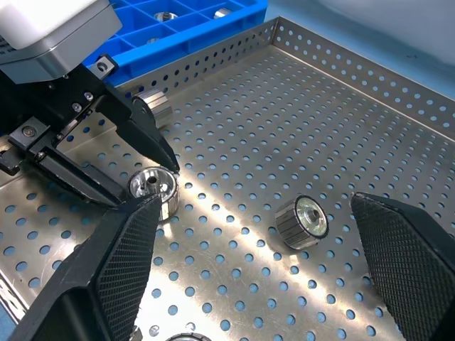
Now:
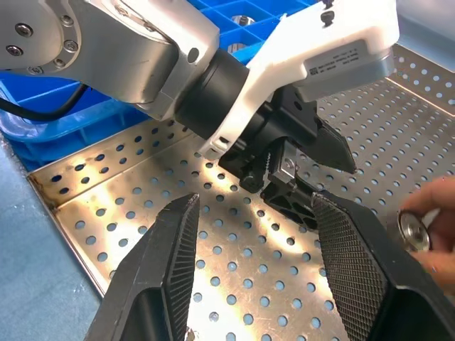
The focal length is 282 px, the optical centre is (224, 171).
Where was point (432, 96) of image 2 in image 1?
[348, 79]
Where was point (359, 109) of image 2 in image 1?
[279, 94]
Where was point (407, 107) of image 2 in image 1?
[325, 90]
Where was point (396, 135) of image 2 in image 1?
[312, 116]
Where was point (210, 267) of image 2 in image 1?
hidden
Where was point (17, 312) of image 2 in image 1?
out of view
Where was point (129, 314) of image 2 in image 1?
on the gripper
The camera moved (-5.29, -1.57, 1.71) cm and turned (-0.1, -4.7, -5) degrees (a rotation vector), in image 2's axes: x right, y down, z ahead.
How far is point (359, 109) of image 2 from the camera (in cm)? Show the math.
Match in image 1: (279, 94)
Lens distortion: small
With the camera's turn undone = (279, 94) rotated by (0.1, 4.7, 5) degrees = (310, 98)
Parallax in x = 310 - 359 = -49 px
Pixels from centre = 310 - 224 = 86 px
Depth = (focal length * move right - pixels from centre * move ahead) / parallax = (282 * (-5.29) - 86 * 1.71) / (-49) = (-1491.78 - 147.06) / (-49) = -1638.84 / (-49) = 33.4 cm
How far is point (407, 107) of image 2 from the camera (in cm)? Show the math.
Match in image 1: (325, 90)
Lens distortion: small
With the camera's turn undone = (325, 90) rotated by (0.1, 4.7, 5) degrees = (359, 97)
Parallax in x = 359 - 407 = -48 px
Pixels from centre = 359 - 224 = 135 px
Depth = (focal length * move right - pixels from centre * move ahead) / parallax = (282 * (-5.29) - 135 * 1.71) / (-48) = (-1491.78 - 230.85) / (-48) = -1722.63 / (-48) = 35.9 cm
